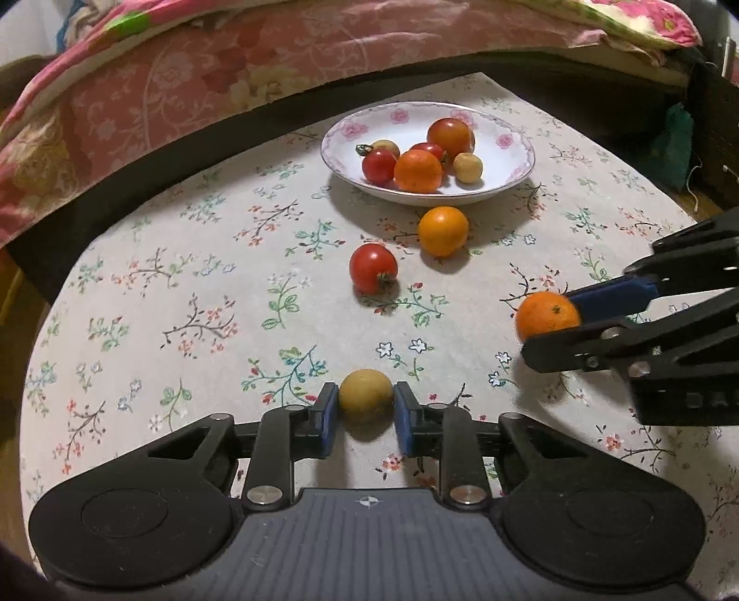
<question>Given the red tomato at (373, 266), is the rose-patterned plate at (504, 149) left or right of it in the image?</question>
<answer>Right</answer>
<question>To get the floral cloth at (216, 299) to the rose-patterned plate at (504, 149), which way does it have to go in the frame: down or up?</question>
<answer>Up</answer>
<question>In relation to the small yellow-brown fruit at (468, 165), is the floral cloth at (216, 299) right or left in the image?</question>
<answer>Left</answer>
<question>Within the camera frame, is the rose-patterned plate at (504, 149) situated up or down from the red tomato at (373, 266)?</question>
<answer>Up</answer>
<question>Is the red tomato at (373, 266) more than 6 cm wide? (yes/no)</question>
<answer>No</answer>
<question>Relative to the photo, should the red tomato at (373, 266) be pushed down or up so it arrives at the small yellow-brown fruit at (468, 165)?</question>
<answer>Up</answer>
